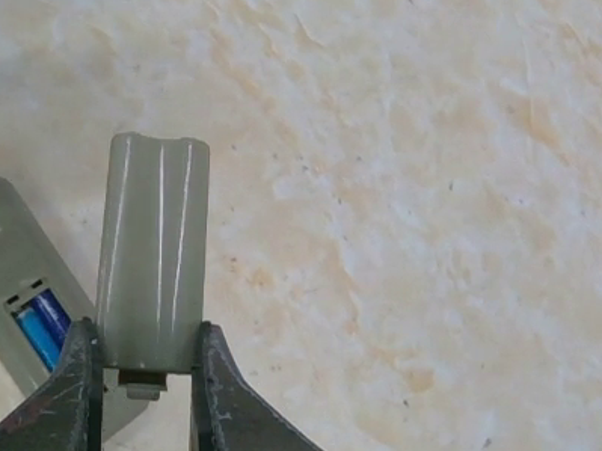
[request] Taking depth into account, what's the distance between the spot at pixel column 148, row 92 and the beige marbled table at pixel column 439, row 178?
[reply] It's about 19.4 cm.
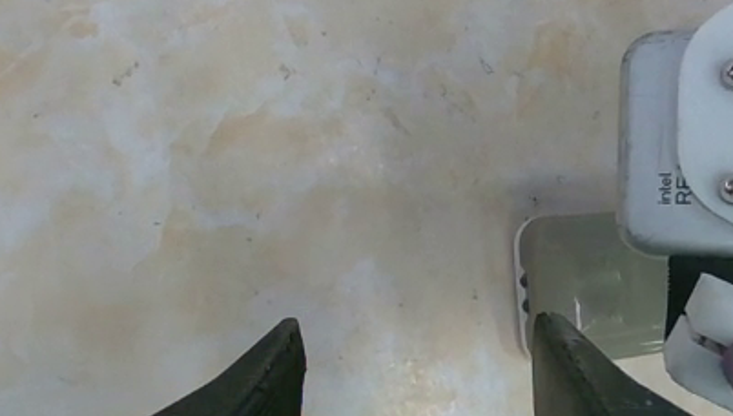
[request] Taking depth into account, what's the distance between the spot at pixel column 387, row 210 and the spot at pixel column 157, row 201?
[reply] It's about 6.8 cm.
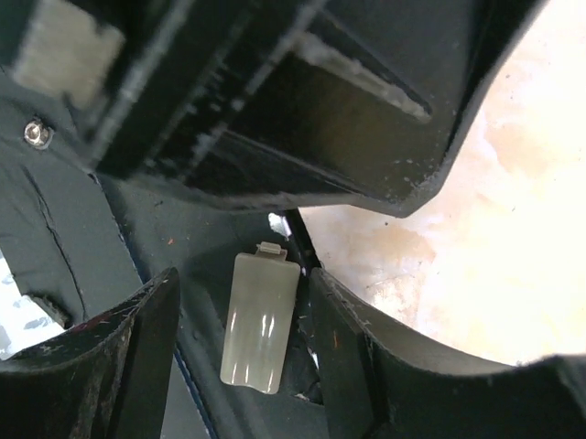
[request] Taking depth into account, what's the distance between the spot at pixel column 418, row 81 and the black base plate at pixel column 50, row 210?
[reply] It's about 14.2 cm.
